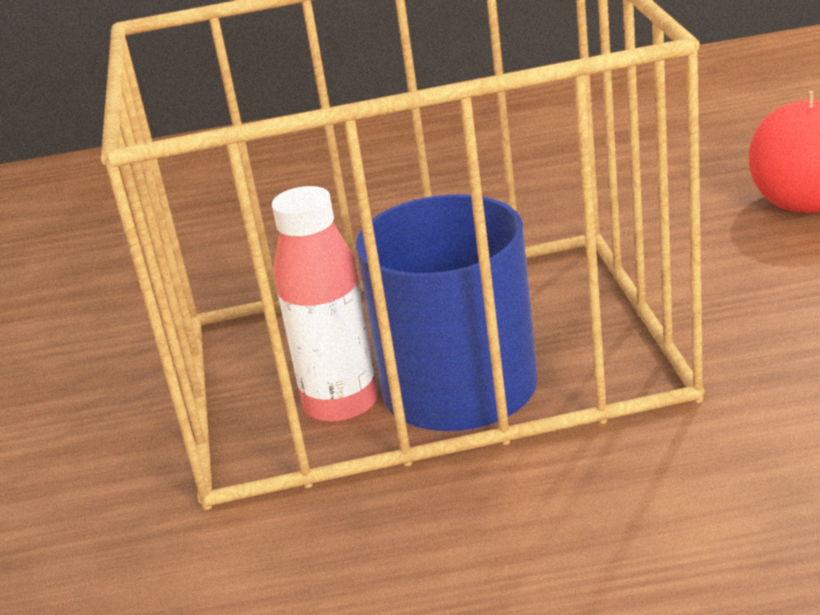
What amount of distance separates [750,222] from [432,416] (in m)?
0.283

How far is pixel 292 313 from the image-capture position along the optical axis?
2.213 feet

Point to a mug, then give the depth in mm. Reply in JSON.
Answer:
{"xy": [451, 310], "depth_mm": 644}

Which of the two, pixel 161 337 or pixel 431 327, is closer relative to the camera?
pixel 161 337

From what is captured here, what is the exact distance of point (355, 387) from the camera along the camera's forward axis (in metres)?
0.699

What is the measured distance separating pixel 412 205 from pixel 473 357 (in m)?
0.099

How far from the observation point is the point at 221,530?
25.19 inches

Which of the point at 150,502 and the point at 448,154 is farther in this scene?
the point at 448,154

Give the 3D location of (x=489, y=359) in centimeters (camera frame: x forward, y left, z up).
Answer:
(66.4, -4.2, -2.7)

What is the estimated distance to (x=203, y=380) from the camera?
0.747 metres

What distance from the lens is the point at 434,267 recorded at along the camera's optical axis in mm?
728

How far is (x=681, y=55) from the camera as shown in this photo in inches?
22.61

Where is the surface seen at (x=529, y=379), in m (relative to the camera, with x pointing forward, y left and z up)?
(0.695, -0.065, -0.039)

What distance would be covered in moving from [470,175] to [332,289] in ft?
0.377

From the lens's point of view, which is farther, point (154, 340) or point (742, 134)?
point (742, 134)

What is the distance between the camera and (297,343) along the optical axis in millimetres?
685

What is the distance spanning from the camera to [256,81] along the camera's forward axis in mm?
1245

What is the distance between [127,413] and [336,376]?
0.444ft
